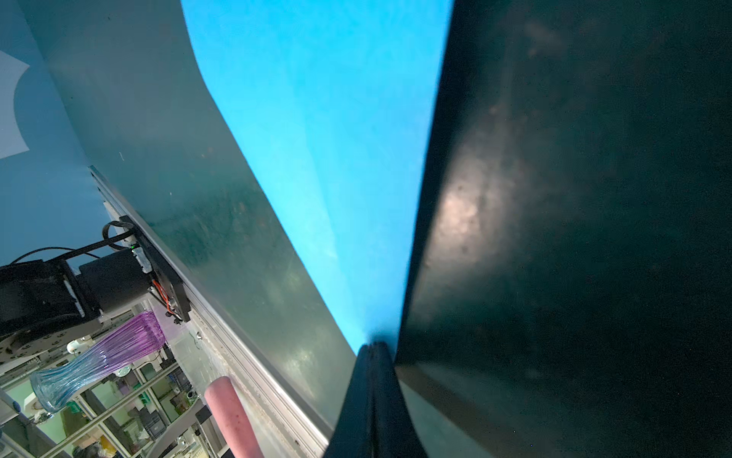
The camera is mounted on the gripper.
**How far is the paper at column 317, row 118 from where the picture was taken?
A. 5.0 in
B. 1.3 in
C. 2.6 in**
C. 2.6 in

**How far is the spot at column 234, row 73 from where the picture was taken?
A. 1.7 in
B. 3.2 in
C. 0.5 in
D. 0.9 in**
B. 3.2 in

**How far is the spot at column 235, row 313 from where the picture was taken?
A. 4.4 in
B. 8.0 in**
B. 8.0 in

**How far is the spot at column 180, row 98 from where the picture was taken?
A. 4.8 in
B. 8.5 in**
A. 4.8 in

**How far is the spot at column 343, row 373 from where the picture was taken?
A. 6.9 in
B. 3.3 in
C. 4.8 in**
C. 4.8 in

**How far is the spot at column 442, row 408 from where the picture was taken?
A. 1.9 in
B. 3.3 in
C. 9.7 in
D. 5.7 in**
B. 3.3 in

